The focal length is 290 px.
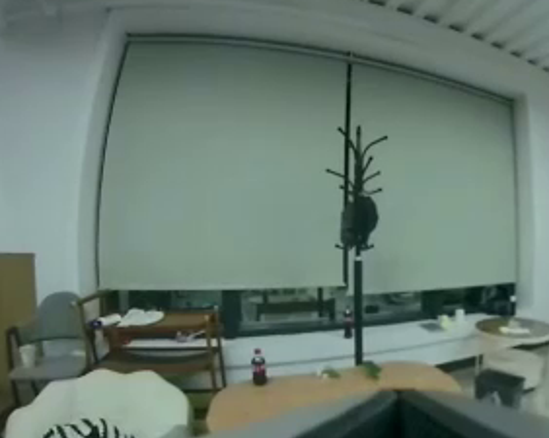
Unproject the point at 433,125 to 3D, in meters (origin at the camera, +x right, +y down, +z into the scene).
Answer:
(1.255, -0.816, 2.148)

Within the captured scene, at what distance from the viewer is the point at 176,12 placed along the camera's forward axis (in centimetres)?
195.7

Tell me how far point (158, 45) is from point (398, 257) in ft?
7.884

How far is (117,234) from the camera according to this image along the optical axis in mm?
2034

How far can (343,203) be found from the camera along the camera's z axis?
208.3cm

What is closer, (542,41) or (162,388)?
(162,388)

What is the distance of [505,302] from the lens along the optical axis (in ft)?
6.171

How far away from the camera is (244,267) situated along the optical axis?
2037 mm

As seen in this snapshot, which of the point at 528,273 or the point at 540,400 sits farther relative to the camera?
the point at 528,273

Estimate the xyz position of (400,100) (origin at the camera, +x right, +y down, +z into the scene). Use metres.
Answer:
(0.950, -0.992, 2.160)

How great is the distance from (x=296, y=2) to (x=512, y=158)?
231.8cm

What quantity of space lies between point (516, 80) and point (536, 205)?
120.7 centimetres

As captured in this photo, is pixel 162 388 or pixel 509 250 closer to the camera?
pixel 162 388

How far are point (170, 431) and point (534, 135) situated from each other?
3.373 metres

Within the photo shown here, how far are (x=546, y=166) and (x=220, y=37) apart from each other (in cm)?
302.2

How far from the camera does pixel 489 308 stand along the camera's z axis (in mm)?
2021

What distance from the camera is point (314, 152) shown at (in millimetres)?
2110

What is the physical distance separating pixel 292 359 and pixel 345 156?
57.13 inches

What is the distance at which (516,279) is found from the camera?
6.727 ft

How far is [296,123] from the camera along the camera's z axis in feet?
6.967

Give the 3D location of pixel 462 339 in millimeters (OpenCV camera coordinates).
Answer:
(1377, 941, 1806)
